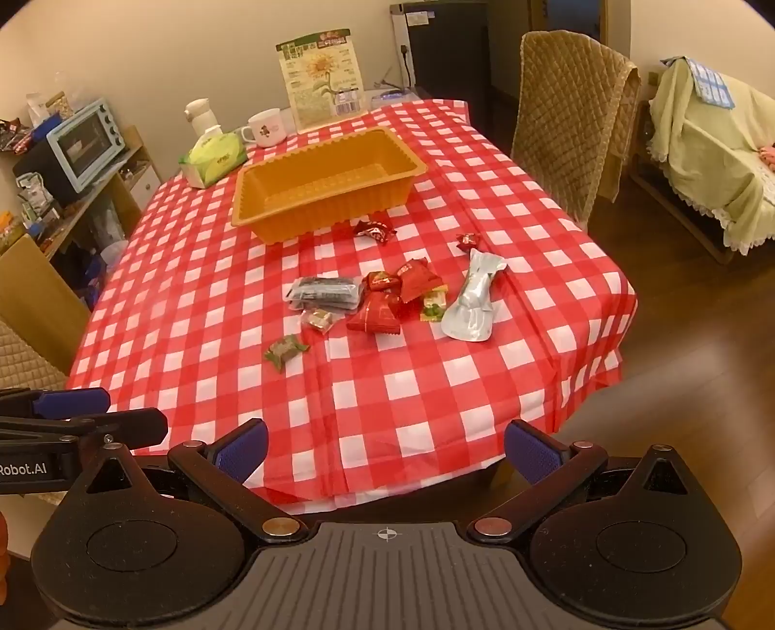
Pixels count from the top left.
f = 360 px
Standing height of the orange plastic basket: 7 cm
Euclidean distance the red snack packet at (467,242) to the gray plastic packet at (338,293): 16 cm
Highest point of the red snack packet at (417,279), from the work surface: 3 cm
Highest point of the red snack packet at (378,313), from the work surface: 3 cm
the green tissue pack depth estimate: 68 cm
